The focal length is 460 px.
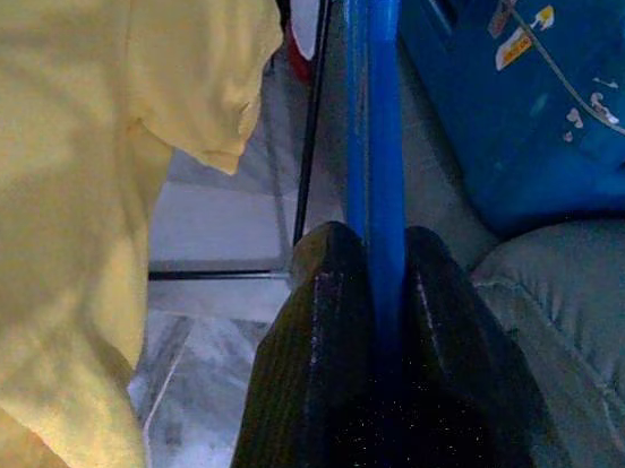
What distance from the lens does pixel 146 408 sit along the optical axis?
709mm

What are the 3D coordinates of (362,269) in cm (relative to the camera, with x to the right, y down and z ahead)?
(0.8, 0.6, 7.6)

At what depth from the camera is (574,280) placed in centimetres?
33.3

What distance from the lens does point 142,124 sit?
0.273 m

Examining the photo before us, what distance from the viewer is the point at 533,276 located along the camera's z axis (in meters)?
0.355

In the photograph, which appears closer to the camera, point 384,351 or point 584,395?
point 384,351

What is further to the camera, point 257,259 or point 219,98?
point 257,259

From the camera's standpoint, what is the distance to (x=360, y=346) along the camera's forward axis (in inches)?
2.51

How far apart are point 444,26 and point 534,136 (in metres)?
0.188

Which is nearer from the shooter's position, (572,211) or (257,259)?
(572,211)

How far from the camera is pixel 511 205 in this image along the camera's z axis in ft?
1.313

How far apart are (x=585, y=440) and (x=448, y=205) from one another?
237 millimetres

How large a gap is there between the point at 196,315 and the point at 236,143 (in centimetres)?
53.3

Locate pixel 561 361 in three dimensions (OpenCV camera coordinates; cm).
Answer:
(18.3, 9.4, 33.2)

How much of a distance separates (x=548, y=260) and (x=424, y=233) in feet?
1.042

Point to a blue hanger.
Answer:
[374,105]

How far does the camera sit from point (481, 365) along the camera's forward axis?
0.060 m

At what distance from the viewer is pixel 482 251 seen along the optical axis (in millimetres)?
425
